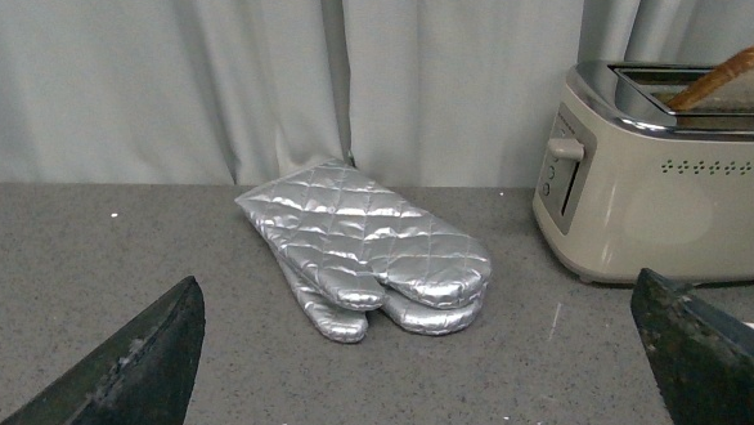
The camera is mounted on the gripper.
gripper lateral delta to the toaster near x=649, y=186:
9.3 in to the right
forward gap from fingertips along the gripper's pointing direction to the toaster near x=649, y=186:
12.1 in
